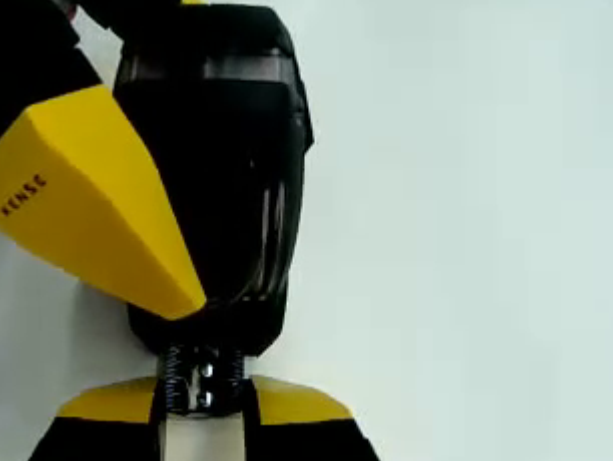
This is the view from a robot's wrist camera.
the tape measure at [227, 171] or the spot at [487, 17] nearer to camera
the tape measure at [227, 171]
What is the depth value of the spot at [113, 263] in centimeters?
6.9 cm
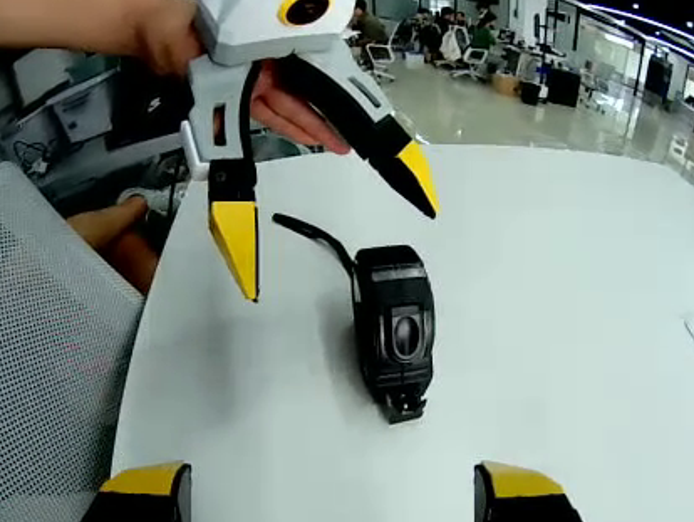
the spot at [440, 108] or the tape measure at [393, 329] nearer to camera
the tape measure at [393, 329]
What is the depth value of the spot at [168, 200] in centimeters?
88.4 cm
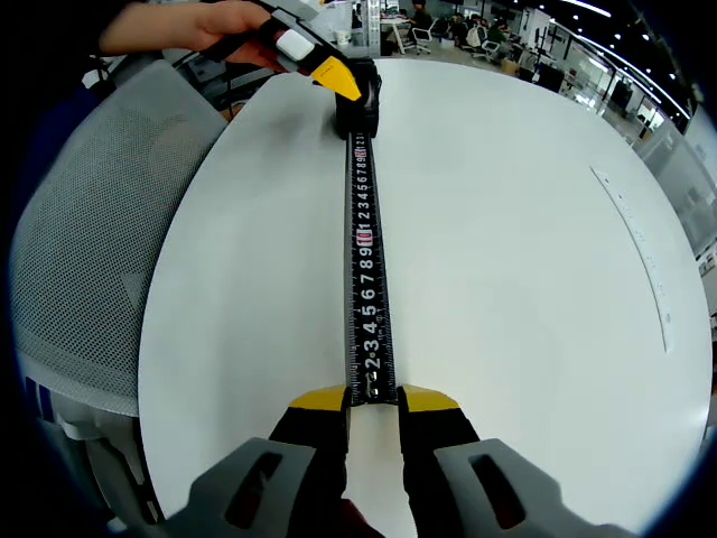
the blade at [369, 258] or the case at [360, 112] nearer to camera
the blade
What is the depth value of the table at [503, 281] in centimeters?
15.2 cm
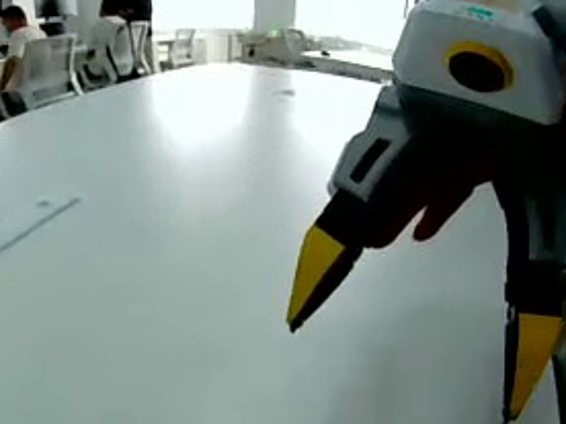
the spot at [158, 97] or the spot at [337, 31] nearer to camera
the spot at [158, 97]
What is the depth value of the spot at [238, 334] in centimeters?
32.2 cm
